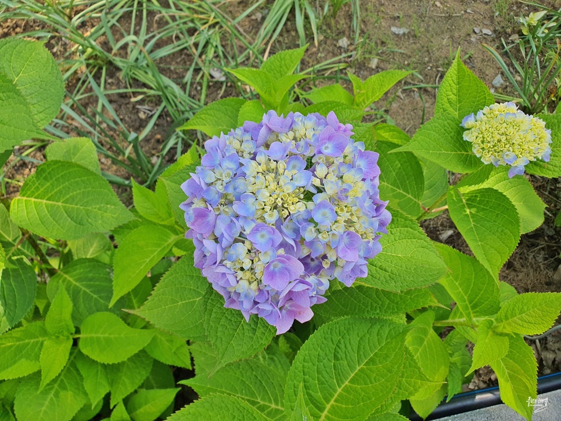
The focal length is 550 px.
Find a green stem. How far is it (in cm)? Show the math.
Position in the image: (39, 253)
Opposite edges: (21, 227), (53, 276)
Size in pixels = √((53 - 21)² + (276 - 227)²) = 59 px
Actual size ≈ 5.5 cm
Depth = focal length × actual size / size in pixels = 550 × 5.5 / 59 = 51.3 cm
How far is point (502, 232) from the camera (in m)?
0.444
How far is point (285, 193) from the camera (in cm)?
33.7
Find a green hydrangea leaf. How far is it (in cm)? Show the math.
Position in the image: (67, 202)
Opposite edges: (12, 200), (129, 212)
Size in pixels = √((129 - 12)² + (212 - 200)²) = 118 px
Actual size ≈ 9.5 cm
Depth = focal length × actual size / size in pixels = 550 × 9.5 / 118 = 44.3 cm
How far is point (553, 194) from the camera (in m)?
0.682
